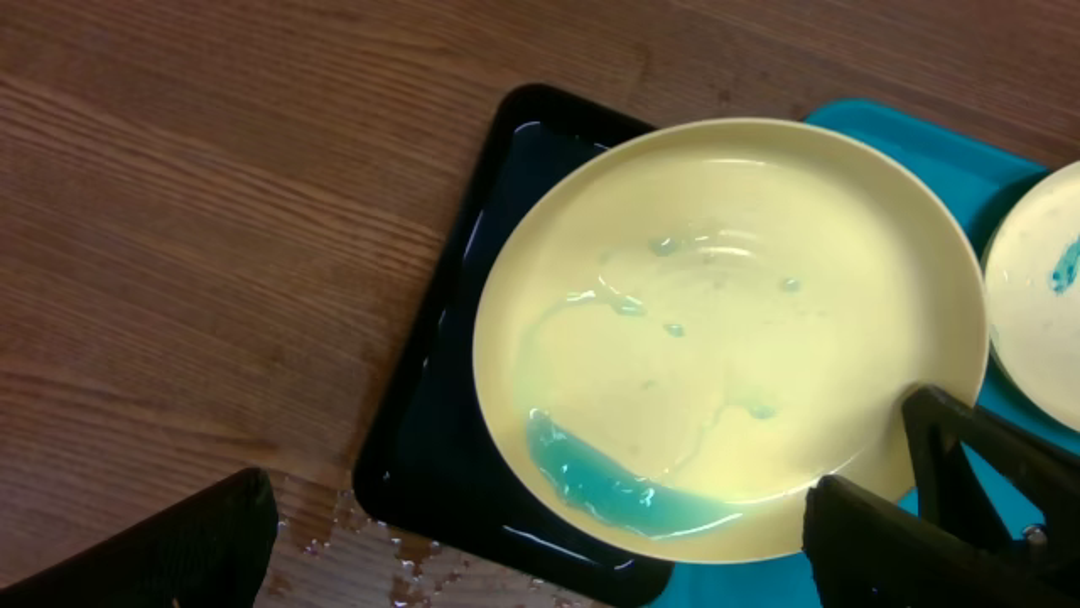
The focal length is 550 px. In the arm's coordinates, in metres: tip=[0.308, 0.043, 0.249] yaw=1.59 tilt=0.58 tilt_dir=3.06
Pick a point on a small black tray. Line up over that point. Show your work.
Small black tray: at (491, 222)
Spot straight below the gripper: (518, 426)
Offset right in the picture ≈ -0.016 m
Offset up in the picture ≈ 0.118 m
Picture right, in the arm's axes = (cos(yaw), sin(yaw)) = (cos(1.59), sin(1.59)) = (-0.019, 1.000)
Picture up, in the arm's axes = (-sin(yaw), cos(yaw)) = (-1.000, -0.019)
Move = offset right × picture right + offset up × picture up = -0.016 × (-0.019, 1.000) + 0.118 × (-1.000, -0.019) = (-0.118, -0.018) m
Target = tip + move = (0.308, 0.043) + (-0.118, -0.018) = (0.190, 0.025) m
Distance to move = √((-0.118)² + (-0.018)²) = 0.119 m
Lined up before moving (within 0.02 m)? 0.119 ≥ 0.02, so no
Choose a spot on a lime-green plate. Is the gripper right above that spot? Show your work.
Lime-green plate: at (726, 321)
Spot straight below the gripper: (518, 426)
Offset right in the picture ≈ 0.080 m
Offset up in the picture ≈ 0.041 m
Picture right, in the arm's axes = (cos(yaw), sin(yaw)) = (cos(1.59), sin(1.59)) = (-0.019, 1.000)
Picture up, in the arm's axes = (-sin(yaw), cos(yaw)) = (-1.000, -0.019)
Move = offset right × picture right + offset up × picture up = 0.080 × (-0.019, 1.000) + 0.041 × (-1.000, -0.019) = (-0.043, 0.079) m
Target = tip + move = (0.308, 0.043) + (-0.043, 0.079) = (0.265, 0.122) m
Distance to move = √((-0.043)² + 0.079²) = 0.090 m
Lined up (within 0.02 m)? 0.090 ≥ 0.02, so no
